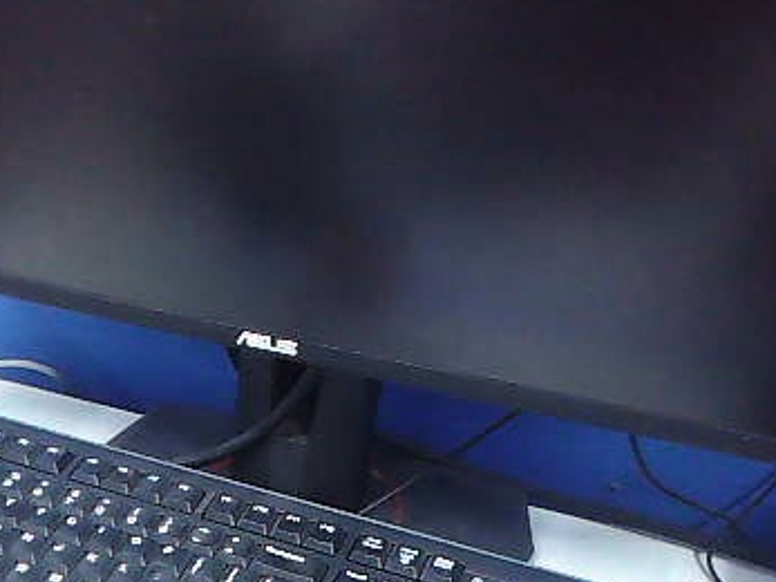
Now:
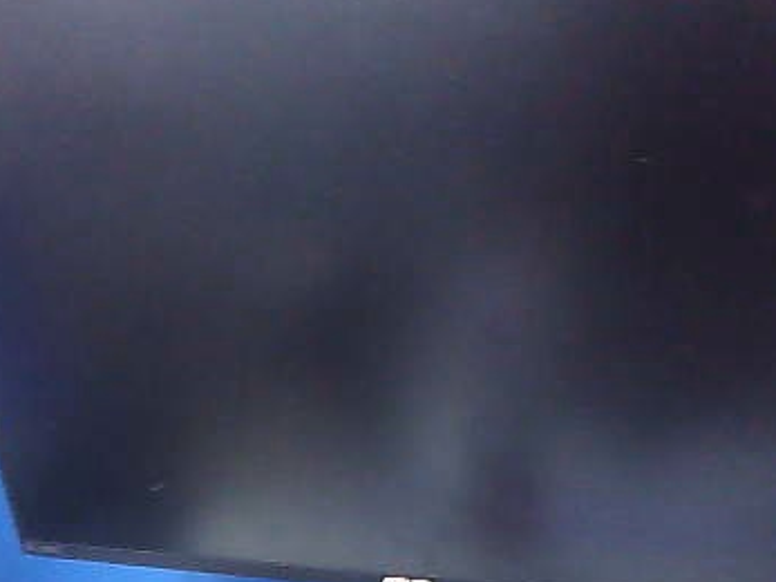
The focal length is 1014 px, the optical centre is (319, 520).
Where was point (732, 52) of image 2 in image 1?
out of view
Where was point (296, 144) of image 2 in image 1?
out of view
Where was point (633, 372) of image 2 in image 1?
[613, 103]
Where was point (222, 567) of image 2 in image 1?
[24, 290]
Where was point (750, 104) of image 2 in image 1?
out of view
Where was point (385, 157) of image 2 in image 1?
out of view
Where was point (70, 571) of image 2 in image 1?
out of view
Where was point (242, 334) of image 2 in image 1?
out of view
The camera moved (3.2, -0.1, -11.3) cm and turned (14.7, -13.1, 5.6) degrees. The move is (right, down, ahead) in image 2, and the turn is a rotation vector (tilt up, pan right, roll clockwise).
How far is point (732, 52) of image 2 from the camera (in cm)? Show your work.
Match in image 1: out of view, so can't triangulate
Estimated depth ≈ 40.5 cm
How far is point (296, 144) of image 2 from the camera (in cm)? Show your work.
Match in image 1: out of view, so can't triangulate
Estimated depth ≈ 50.6 cm
